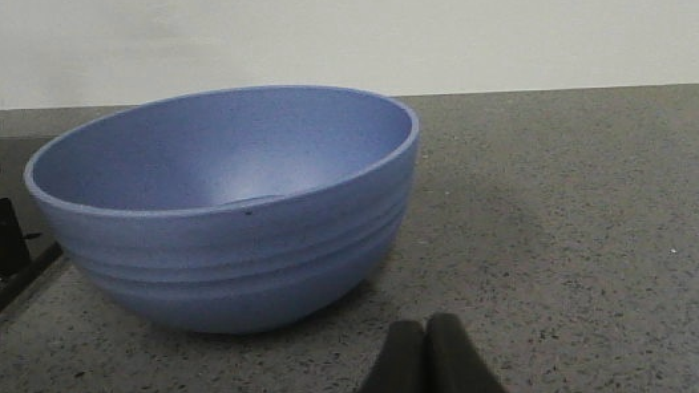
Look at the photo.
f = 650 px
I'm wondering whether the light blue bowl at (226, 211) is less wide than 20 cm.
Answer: Yep
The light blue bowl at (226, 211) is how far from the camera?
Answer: 0.197 m
